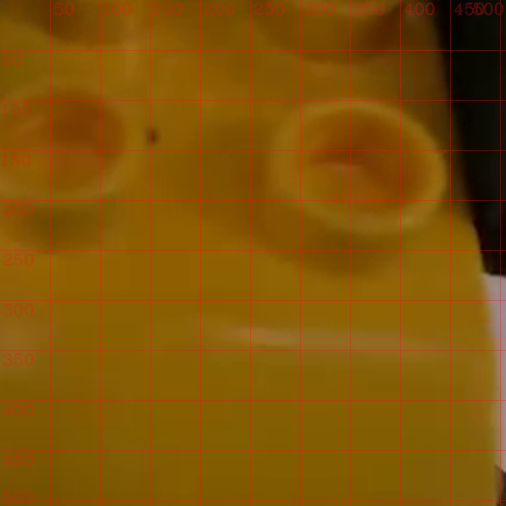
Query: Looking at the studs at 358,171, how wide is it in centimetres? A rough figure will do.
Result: 1 centimetre.
